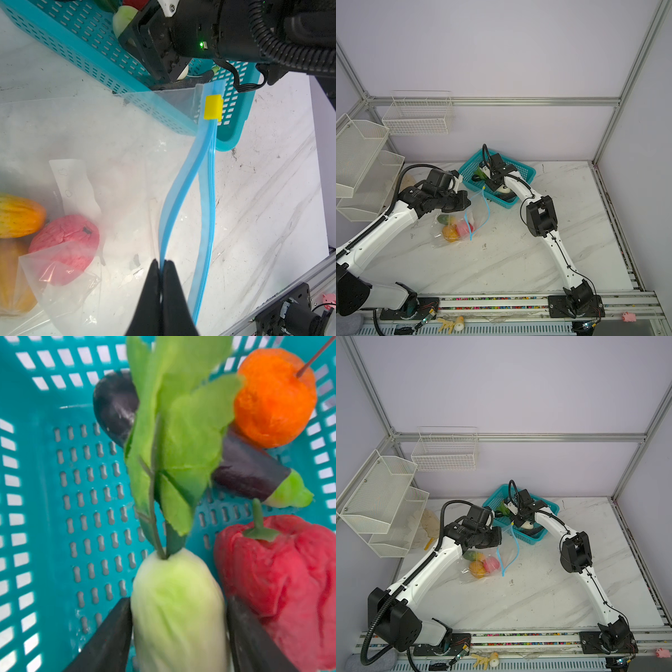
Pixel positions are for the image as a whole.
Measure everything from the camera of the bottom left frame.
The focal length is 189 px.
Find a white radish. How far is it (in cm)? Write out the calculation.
Pixel: (174, 577)
Endpoints: (132, 614), (224, 609)
Size in pixels = sqrt((224 - 132)^2 + (614 - 609)^2) = 92 px
Physical size: about 4.0 cm
Distance from the camera = focal length * physical size / size in pixels = 189 * 4.0 / 92 = 8.2 cm
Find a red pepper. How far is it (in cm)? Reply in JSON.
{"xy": [290, 586], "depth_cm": 7.9}
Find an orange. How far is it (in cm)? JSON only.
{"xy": [276, 400], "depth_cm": 11.2}
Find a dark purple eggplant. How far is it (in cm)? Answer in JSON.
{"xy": [246, 466], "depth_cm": 11.5}
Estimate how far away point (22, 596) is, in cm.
10.0
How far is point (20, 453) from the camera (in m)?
0.115
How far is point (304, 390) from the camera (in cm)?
11.2
